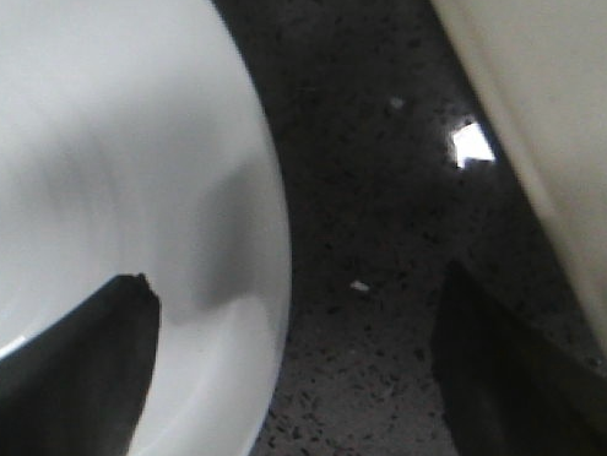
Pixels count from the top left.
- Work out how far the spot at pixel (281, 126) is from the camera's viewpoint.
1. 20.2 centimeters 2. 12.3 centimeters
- 2
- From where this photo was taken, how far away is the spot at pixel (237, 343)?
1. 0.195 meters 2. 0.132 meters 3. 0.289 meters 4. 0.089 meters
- 2
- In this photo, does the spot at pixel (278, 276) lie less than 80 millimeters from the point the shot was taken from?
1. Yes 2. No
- 2
